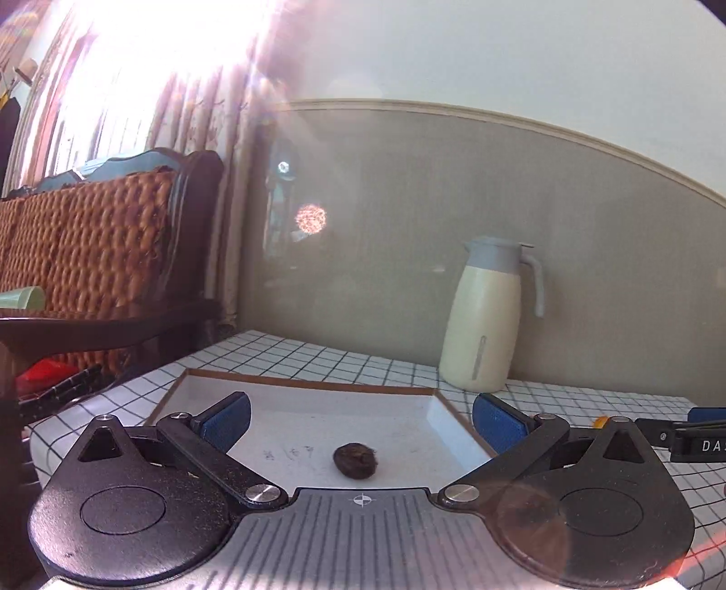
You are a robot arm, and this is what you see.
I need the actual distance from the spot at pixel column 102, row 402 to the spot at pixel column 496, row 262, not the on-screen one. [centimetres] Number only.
62.5

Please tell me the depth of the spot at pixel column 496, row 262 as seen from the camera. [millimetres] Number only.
540

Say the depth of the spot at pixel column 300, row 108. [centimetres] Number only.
70.0

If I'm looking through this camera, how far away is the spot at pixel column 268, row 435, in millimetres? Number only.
350

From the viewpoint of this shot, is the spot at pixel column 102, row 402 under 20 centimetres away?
Nope

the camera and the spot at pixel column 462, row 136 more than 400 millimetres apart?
Yep

